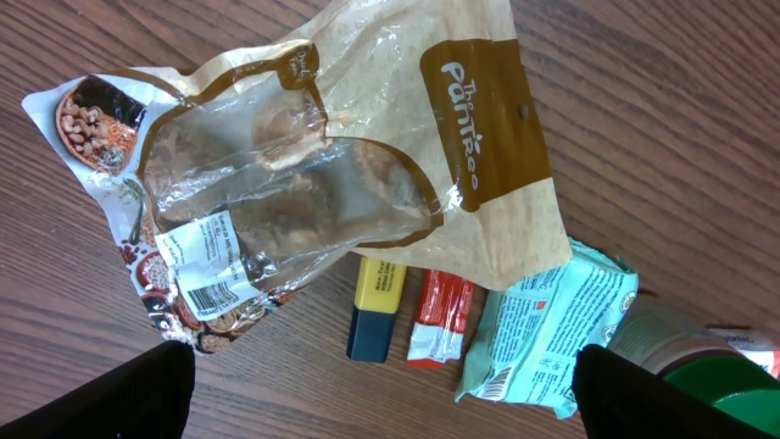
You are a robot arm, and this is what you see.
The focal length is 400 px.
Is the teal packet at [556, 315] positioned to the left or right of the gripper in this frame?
Right
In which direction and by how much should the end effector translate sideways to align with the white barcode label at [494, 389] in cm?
6.4 cm to the right
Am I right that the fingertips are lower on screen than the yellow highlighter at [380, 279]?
Yes
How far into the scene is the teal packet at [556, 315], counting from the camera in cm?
21.3 cm
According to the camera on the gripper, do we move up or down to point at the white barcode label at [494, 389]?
Down
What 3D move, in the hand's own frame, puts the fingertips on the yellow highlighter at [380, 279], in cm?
0.4 cm to the left, then 4.7 cm down, then 10.8 cm forward
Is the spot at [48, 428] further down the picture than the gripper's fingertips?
Yes
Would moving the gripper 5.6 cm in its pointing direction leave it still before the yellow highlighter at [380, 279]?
Yes
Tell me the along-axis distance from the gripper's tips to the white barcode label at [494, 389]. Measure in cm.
10.0 cm
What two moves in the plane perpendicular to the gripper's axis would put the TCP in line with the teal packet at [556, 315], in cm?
9.1 cm to the right, then 6.5 cm down
